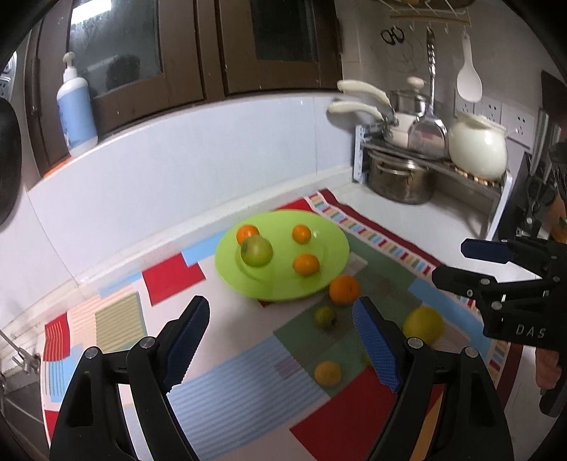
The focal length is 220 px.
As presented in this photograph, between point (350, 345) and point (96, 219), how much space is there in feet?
1.403

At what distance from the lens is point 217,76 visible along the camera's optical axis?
0.328m

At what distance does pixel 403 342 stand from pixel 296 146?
0.450 m

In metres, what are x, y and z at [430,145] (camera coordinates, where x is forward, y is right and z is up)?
(0.357, 0.326, 0.206)

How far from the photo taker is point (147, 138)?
10.52 inches

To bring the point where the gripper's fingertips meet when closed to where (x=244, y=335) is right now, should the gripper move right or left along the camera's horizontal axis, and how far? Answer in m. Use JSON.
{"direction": "left", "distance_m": 0.045}

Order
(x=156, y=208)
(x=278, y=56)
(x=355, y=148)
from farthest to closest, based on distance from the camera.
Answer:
(x=355, y=148) > (x=278, y=56) > (x=156, y=208)

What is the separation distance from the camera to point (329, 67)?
44.6cm

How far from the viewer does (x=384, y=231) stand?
15.63 inches

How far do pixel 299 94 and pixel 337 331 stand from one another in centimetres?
48.3

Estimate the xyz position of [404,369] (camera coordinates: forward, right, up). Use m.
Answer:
(0.058, 0.044, -0.046)

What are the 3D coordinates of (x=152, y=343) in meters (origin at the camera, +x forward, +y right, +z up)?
(0.067, -0.050, -0.040)

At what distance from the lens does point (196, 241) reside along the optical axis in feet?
1.284

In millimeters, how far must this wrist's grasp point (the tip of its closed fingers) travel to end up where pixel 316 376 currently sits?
129

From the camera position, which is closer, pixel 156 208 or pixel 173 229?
pixel 156 208

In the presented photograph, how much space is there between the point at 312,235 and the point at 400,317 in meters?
0.211

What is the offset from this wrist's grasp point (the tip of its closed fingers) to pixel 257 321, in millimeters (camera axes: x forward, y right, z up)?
(140, -31, -71)

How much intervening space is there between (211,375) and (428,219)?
517 millimetres

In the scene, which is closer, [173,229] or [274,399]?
[274,399]

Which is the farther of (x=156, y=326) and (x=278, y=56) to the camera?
(x=278, y=56)

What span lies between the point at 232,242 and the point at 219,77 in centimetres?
33.3

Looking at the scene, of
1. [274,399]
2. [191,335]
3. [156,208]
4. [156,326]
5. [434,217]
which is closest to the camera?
[191,335]

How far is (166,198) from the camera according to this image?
0.338 meters

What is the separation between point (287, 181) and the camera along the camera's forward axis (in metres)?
0.477

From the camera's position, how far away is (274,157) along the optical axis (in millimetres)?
430

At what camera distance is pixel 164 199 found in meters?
0.335

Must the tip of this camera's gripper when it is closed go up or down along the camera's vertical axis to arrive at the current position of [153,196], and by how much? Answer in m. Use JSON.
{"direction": "up", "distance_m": 0.110}
